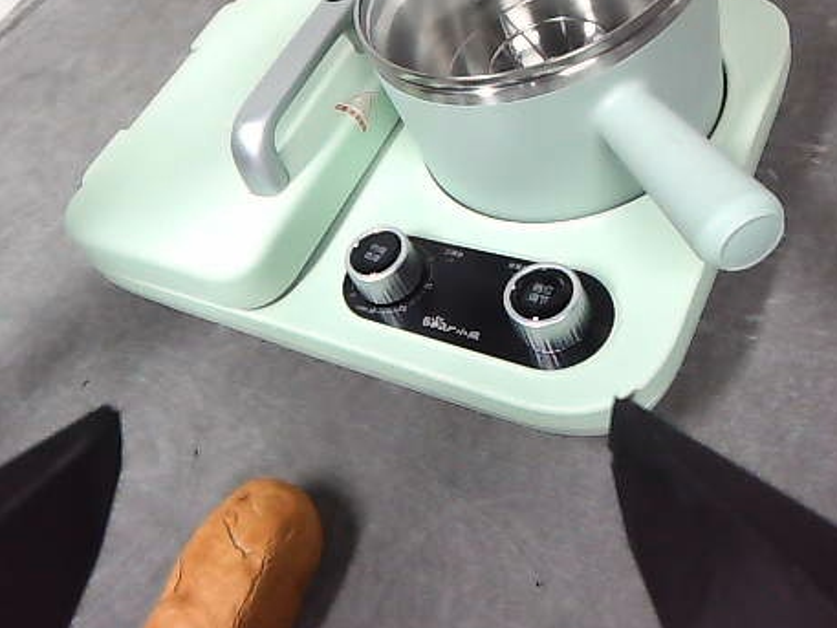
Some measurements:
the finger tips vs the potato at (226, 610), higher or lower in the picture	higher
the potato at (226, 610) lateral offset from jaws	left by 0.057 metres
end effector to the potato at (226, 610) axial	0.156 metres
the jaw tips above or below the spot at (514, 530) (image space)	above
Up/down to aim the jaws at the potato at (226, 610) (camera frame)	down
